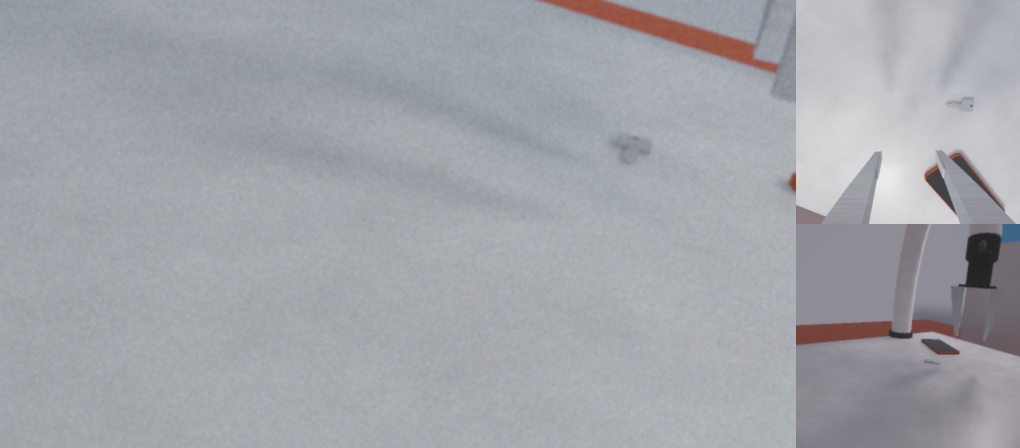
The distance between the lens and pixel (802, 86) is 8.8 in.
The camera is separated from the key @ (962, 105) by 9.4 in.
The camera sees pixel (953, 93) at a depth of 9.3 in.
The photo places pixel (893, 48) at a depth of 8.6 in.
The depth gap between pixel (994, 9) and the farther pixel (1016, 166) is 2.4 in.
From where the picture was taken, pixel (833, 73) is about 8.7 in away.
